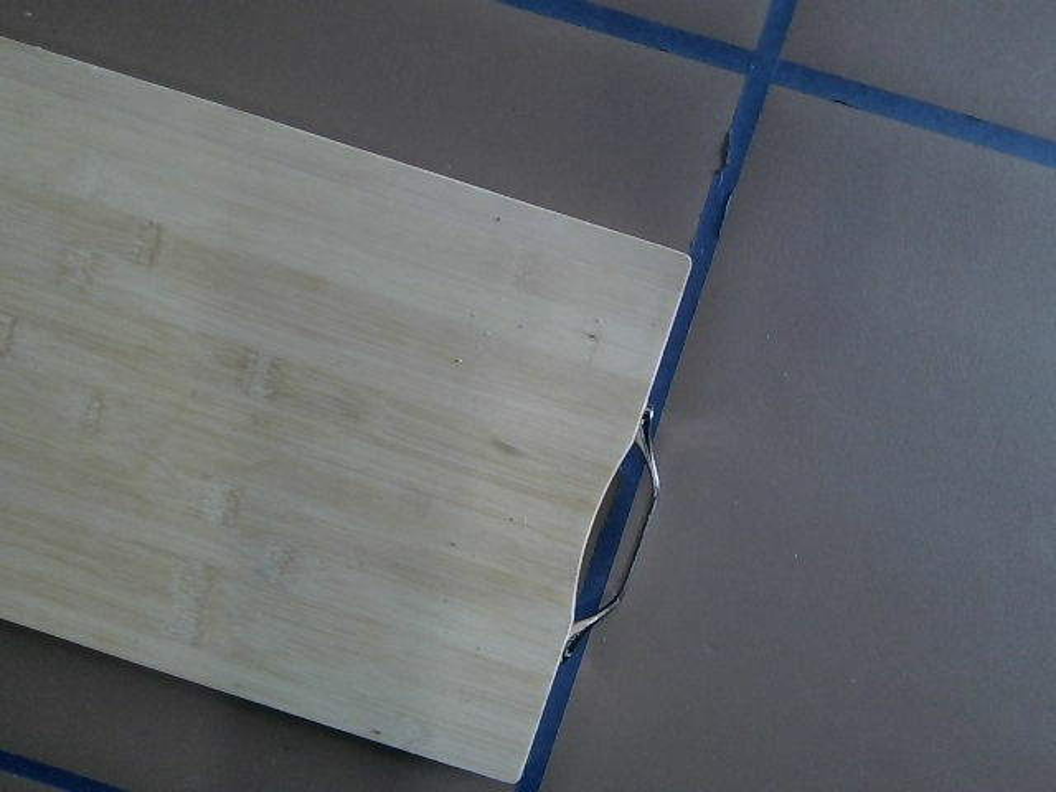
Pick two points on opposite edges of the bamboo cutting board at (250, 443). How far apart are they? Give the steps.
Physical size: about 24.0 cm
Edge pixels: (176, 674), (347, 146)
Size in pixels = sqrt((347 - 176)^2 + (674 - 146)^2) = 555 px
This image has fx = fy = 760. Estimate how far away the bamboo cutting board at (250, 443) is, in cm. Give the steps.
Distance from the camera = focal length * physical size / size in pixels = 760 * 24.0 / 555 = 32.9 cm
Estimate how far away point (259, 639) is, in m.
0.332
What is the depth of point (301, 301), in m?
0.322
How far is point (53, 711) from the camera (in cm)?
34.8
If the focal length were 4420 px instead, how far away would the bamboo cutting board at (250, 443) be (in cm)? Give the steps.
Distance from the camera = focal length * physical size / size in pixels = 4420 * 24.0 / 555 = 191.1 cm
